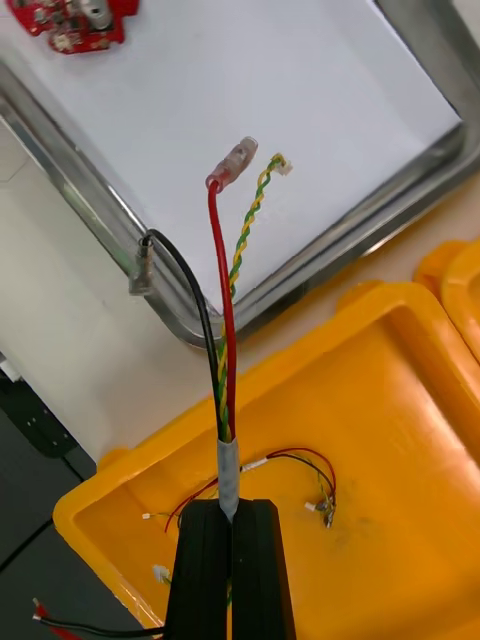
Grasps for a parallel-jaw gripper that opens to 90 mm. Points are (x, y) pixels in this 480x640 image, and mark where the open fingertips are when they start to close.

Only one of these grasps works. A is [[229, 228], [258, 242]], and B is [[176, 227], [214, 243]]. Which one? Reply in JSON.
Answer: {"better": "A", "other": "misses"}

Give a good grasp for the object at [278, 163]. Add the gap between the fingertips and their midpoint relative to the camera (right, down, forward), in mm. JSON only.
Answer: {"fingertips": [[235, 199], [274, 216]], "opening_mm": 30, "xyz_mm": [16, -78, 277]}

